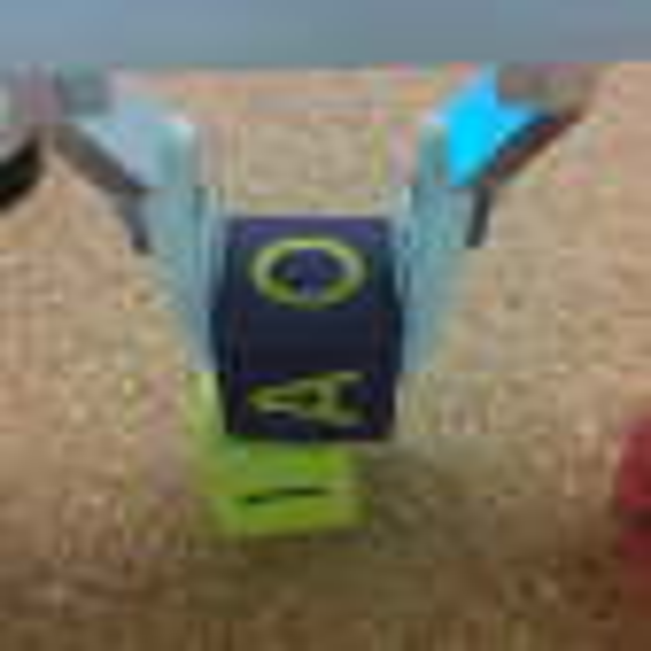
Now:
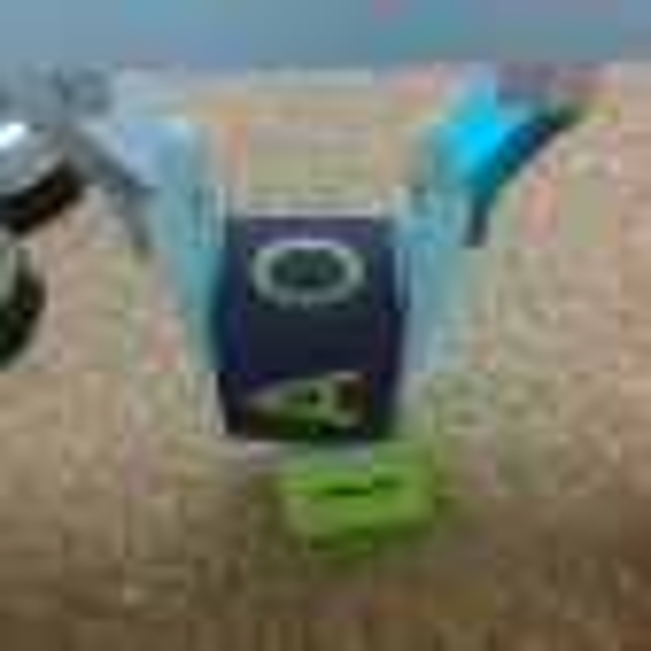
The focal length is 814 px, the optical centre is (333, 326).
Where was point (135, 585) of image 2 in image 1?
[59, 584]
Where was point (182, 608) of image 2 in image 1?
[105, 608]
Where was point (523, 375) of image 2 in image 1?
[460, 384]
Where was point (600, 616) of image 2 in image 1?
[522, 624]
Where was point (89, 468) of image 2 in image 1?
[19, 467]
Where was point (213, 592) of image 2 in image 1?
[137, 594]
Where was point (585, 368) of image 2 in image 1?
[521, 378]
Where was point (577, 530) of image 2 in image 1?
[503, 539]
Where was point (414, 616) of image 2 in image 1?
[338, 621]
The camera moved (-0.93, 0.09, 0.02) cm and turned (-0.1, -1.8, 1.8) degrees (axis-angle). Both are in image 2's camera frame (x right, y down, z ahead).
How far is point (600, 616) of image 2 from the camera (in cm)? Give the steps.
Same point in image 1: (522, 624)
Lens distortion: small
With the camera's turn undone = (522, 624) rotated by (0.1, 1.8, -1.8) degrees = (558, 618)
Parallax in x = 558 − 600 = -42 px
Pixels from centre = 558 − 333 = 225 px
Depth = (focal length × move right − pixels from centre × move ahead) / parallax = (814 × (-0.93) − 225 × 0.02) / (-42) = (-757.02 − 4.5) / (-42) = -761.52 / (-42) = 18.1 cm
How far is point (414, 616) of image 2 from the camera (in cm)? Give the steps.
Same point in image 1: (338, 621)
Lens distortion: small
With the camera's turn undone = (338, 621) rotated by (0.1, 1.8, -1.8) degrees = (373, 619)
Parallax in x = 373 − 414 = -41 px
Pixels from centre = 373 − 333 = 40 px
Depth = (focal length × move right − pixels from centre × move ahead) / parallax = (814 × (-0.93) − 40 × 0.02) / (-41) = (-757.02 − 0.8) / (-41) = -757.82 / (-41) = 18.5 cm
